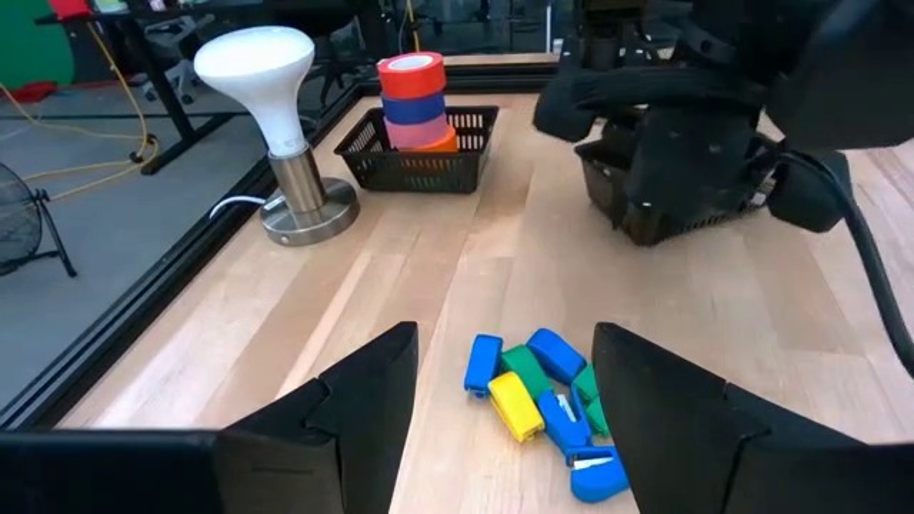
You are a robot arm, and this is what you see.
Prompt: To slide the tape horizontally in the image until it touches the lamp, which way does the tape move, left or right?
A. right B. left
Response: B. left

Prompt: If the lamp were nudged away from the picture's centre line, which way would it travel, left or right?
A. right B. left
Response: B. left

